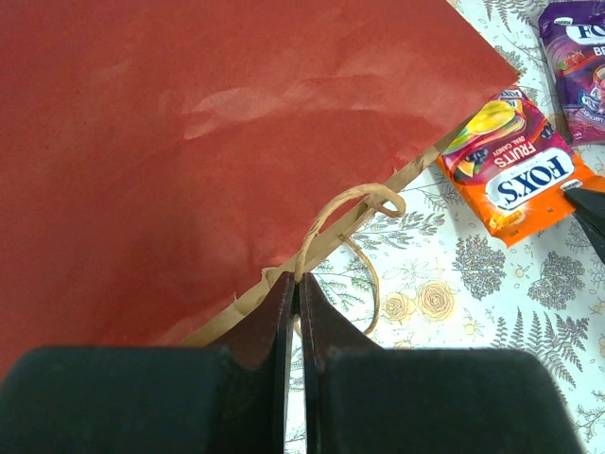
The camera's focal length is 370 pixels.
1. How far into the scene is the point at column 544, row 99, counting from the camera in centimeters?
around 41.1 cm
2. Check the photo: how much farther is the point at column 168, row 233 than the point at column 325, row 336 in centimeters?
around 9.0 cm
3. From the camera's point of view, is the point at column 261, row 373 or the point at column 291, row 42 farther away?
the point at column 291, row 42
4. Using depth, how far is the point at column 35, row 276 from the point at column 168, row 233 in centimeters?
around 5.9 cm
